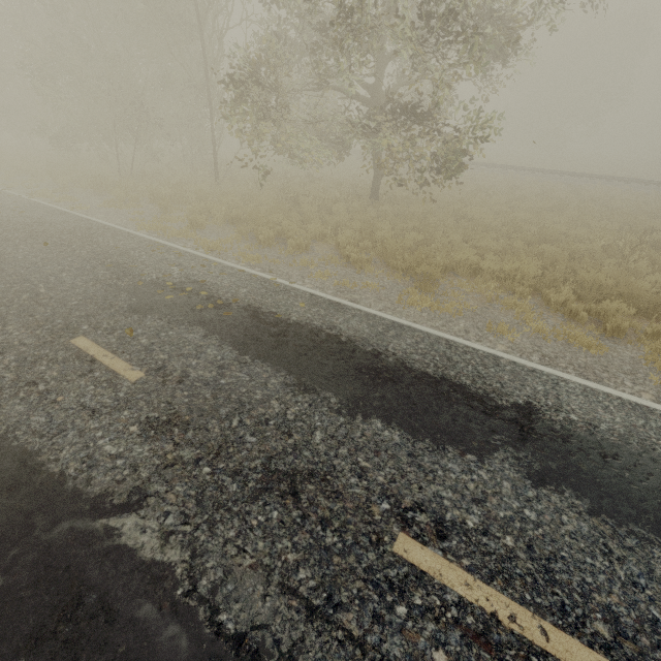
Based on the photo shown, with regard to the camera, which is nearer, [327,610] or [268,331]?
[327,610]

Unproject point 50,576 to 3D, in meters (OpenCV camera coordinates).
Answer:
(-2.04, 1.80, 2.41)

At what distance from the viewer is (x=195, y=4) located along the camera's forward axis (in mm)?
12133

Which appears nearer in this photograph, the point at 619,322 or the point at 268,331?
the point at 268,331

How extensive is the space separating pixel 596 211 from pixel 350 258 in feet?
45.9

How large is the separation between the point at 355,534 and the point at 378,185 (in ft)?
46.3

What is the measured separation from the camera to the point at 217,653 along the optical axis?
83.2 inches

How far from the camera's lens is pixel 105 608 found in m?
2.27

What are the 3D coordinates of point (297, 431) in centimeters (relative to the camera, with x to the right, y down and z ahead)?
(-36, 110, 362)

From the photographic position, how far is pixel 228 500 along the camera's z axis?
9.63 feet

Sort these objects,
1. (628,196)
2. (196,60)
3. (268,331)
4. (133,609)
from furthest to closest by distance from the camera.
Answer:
(628,196)
(196,60)
(268,331)
(133,609)

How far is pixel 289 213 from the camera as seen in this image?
11711 millimetres

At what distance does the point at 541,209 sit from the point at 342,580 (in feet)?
54.0

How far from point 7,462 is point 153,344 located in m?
2.02

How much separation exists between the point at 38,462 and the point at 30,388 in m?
1.24

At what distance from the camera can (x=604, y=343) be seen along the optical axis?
6062 mm

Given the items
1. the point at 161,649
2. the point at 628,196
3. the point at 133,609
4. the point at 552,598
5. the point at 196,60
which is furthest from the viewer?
the point at 628,196

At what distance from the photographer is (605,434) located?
392 centimetres

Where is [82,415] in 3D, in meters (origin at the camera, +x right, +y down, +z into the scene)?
(-2.73, 0.94, 3.63)

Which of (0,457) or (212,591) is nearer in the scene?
(212,591)

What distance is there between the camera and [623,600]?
2469 mm

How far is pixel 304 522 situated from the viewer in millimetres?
2812
